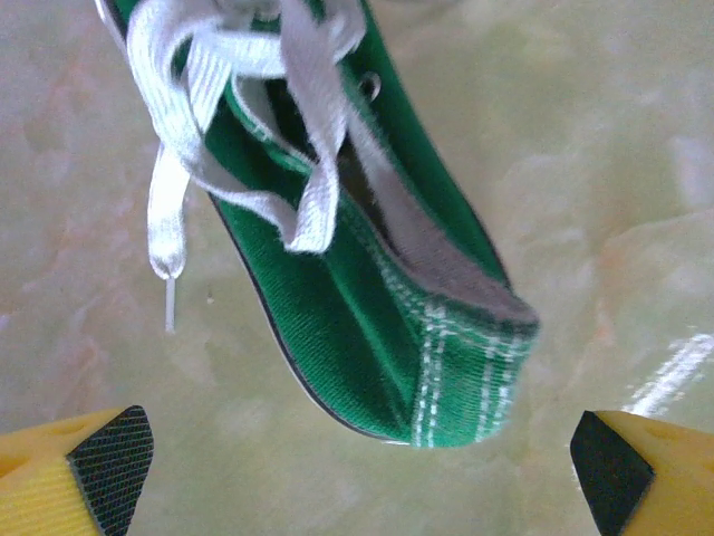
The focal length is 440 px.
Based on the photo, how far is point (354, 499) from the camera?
128mm

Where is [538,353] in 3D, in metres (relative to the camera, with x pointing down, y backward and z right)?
(0.026, -0.131, 0.054)

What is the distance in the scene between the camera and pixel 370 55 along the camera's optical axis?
0.400ft

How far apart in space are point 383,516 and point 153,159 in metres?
0.142

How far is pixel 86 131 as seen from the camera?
0.164 m

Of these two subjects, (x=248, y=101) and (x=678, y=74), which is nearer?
(x=248, y=101)

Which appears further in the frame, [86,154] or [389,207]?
[86,154]

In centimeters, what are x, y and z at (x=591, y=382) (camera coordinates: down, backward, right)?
(3.4, -12.8, 6.9)

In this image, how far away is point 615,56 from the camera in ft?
0.490

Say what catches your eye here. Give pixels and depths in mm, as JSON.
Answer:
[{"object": "shoe", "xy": [368, 324], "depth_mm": 100}]

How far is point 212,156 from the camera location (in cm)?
10.8

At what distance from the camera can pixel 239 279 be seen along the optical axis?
146mm

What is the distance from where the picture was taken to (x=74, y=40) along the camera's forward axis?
174 millimetres

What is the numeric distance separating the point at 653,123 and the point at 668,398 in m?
0.087

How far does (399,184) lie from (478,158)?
6.2 centimetres

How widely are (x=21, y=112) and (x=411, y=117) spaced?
155mm

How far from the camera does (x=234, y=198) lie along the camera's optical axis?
4.24 inches
